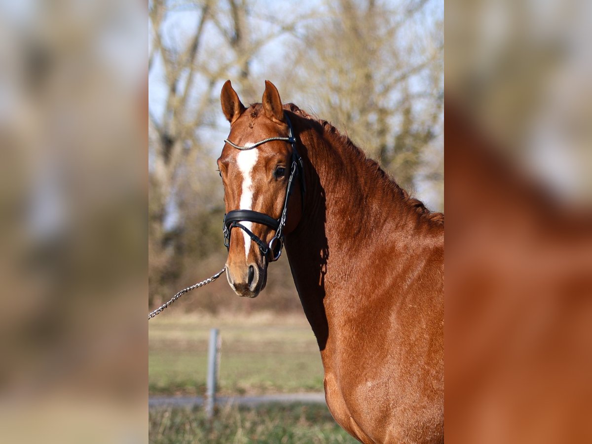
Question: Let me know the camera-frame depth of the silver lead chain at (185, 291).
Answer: 311.2 cm

